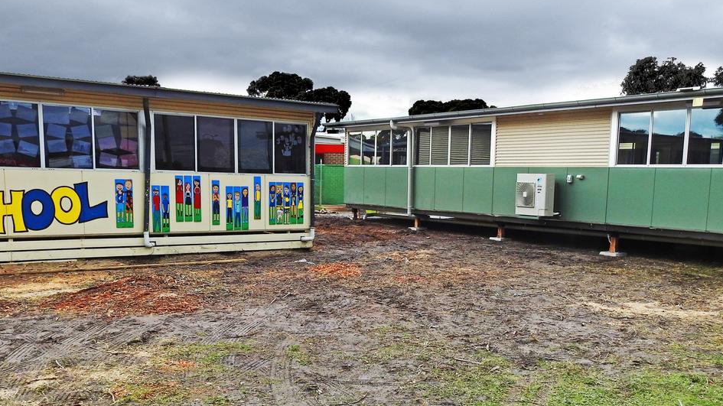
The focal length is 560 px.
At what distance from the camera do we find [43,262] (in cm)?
917

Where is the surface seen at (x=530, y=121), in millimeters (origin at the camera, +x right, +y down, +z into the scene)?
(3967, -1916, 12828)

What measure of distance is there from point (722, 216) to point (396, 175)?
29.0 ft

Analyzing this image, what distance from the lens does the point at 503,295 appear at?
23.2 feet

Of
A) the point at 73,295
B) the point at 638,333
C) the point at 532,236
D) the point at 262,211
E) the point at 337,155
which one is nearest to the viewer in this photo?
the point at 638,333

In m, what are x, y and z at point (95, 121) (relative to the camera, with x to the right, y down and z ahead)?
(-4.28, -1.32, 9.42)

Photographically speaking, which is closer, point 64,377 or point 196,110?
point 64,377

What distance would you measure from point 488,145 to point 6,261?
10.1 m

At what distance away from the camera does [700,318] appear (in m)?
5.86

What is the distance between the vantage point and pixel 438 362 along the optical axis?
445 cm

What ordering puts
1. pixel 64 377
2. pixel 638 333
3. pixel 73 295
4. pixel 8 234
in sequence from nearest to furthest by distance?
1. pixel 64 377
2. pixel 638 333
3. pixel 73 295
4. pixel 8 234

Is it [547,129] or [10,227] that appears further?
[547,129]

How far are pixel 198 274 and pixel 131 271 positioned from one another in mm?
1090

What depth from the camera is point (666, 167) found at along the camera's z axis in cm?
990

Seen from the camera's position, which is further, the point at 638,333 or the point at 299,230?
the point at 299,230

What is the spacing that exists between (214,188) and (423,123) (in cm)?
697

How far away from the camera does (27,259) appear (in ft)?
29.5

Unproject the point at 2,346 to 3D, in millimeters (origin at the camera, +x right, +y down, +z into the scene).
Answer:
(-3039, 1228, 4968)

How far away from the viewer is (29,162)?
8.99 metres

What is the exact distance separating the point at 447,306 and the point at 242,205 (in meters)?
5.22

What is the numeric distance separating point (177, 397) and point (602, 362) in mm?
3237

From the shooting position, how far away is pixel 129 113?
9670 mm

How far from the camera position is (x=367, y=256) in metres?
10.5
